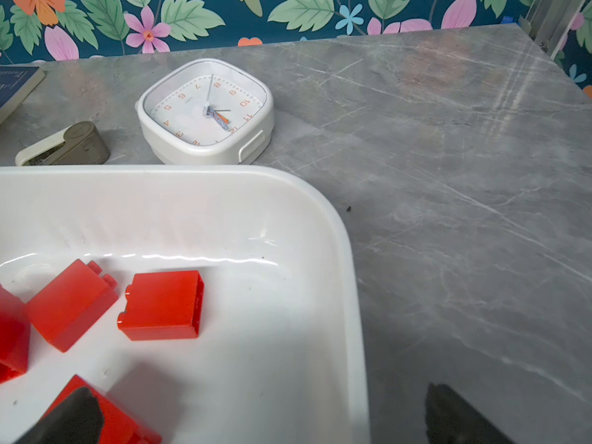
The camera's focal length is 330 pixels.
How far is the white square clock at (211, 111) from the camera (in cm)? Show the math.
Real size ≈ 10.3 cm
Endpoints: (137, 111), (273, 111)
Size in pixels = 273 − 137 = 136 px
Distance from the camera = focal length × real size / size in pixels = 330 × 10.3 / 136 = 25.0 cm
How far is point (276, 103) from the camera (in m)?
0.32
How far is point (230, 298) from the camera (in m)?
0.19
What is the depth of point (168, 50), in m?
0.43
